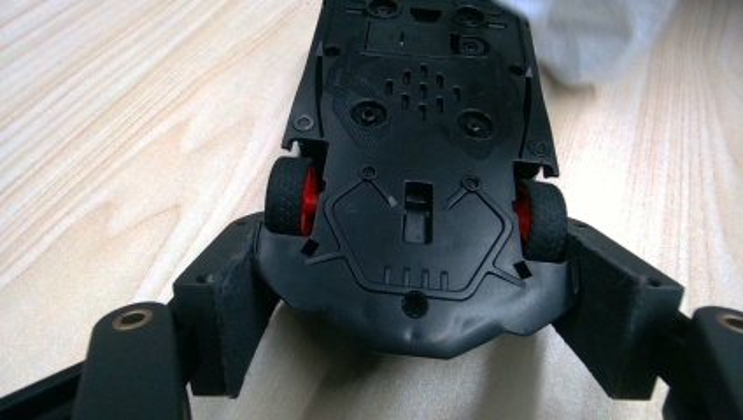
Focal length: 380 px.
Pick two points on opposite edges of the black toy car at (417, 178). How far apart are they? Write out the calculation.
Physical size ≈ 5.7 cm
Edge pixels: (270, 178), (530, 178)
Size in pixels = 530 - 270 = 260 px
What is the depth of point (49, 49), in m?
0.16
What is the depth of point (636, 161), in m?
0.13
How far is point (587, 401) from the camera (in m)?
0.10
